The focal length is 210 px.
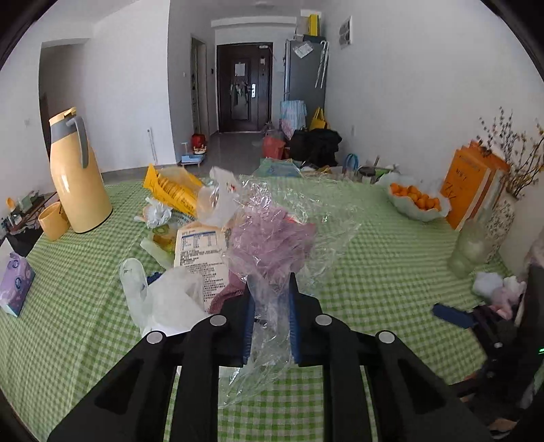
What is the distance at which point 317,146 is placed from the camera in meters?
1.614

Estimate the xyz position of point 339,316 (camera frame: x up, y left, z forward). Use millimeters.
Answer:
(-120, -95, 258)

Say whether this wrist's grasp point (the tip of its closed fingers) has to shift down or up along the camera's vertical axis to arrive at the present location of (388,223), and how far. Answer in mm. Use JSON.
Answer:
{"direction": "up", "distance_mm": 45}

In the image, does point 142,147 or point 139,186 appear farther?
point 142,147

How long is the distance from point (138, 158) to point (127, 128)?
0.503 metres

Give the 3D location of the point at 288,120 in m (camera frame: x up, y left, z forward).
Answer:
(1.306, -0.233, 2.303)

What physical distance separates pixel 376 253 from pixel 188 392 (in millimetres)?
387

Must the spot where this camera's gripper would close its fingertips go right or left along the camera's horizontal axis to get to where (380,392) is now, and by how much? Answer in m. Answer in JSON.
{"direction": "right", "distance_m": 0.038}

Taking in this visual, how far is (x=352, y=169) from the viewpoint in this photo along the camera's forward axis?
63.13 inches

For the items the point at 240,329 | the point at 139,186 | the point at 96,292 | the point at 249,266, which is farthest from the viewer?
the point at 139,186

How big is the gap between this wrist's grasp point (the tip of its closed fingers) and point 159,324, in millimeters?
104

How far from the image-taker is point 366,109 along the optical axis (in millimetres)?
1321

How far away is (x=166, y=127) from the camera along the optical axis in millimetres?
2248

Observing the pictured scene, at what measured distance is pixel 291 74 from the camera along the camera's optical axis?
7.390 feet

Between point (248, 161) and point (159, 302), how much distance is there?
9.355ft

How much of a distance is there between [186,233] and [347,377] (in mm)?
269

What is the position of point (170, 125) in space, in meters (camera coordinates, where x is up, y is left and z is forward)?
(1.318, 1.270, 2.239)

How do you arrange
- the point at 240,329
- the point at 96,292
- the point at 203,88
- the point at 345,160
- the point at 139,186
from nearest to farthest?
the point at 240,329 → the point at 96,292 → the point at 139,186 → the point at 345,160 → the point at 203,88

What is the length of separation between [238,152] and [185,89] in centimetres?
134.7

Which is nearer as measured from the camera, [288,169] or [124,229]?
[124,229]

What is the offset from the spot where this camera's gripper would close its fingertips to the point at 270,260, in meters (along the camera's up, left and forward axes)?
(0.014, -0.001, 0.004)

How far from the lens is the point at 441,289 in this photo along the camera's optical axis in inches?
10.87

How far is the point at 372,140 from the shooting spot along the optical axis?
1.277m

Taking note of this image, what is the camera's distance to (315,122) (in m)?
2.481

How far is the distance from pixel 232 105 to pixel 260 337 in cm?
488.2

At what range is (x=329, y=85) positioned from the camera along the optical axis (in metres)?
2.176

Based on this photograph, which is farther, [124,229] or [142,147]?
[142,147]
